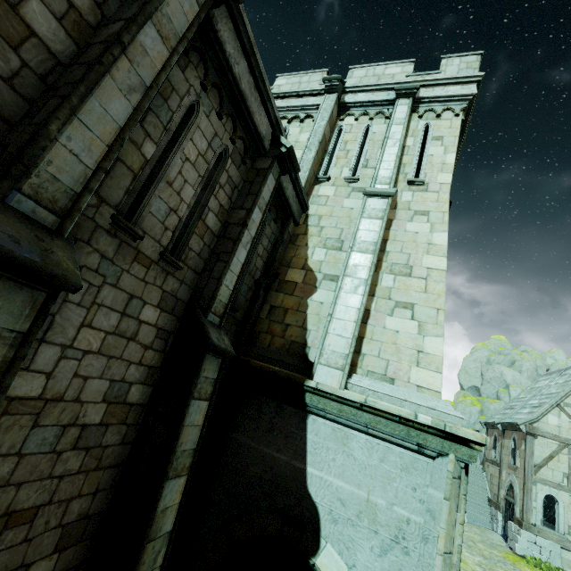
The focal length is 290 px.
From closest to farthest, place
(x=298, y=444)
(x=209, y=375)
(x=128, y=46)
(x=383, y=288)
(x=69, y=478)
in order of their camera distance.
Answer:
(x=128, y=46), (x=69, y=478), (x=209, y=375), (x=298, y=444), (x=383, y=288)

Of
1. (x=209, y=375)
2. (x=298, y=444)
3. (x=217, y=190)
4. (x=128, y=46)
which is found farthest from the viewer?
(x=298, y=444)

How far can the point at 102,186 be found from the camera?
3555mm

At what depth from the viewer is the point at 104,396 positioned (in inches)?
156

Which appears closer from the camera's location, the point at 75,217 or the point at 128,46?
the point at 75,217

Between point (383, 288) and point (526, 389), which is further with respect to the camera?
point (526, 389)

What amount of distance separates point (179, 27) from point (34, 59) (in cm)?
176

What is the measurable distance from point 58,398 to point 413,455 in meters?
5.81

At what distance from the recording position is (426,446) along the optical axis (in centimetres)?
526

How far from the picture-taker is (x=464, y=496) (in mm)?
5023

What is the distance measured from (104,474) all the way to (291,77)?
14408mm

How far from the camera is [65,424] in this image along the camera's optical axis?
3506mm

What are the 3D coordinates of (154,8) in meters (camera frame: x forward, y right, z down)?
(3.24, -1.48, -3.15)

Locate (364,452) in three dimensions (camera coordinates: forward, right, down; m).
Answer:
(5.64, 1.56, 3.31)

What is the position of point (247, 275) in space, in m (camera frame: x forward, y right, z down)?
(7.15, -0.95, -0.26)

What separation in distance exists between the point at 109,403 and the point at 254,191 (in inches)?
180

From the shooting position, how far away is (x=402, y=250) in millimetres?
7629

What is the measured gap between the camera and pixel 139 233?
4020mm

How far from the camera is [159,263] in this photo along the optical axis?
4.58 m

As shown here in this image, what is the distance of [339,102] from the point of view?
10586 millimetres

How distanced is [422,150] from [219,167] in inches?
373

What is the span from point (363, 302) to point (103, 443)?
5457 millimetres

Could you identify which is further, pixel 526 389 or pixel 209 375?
pixel 526 389
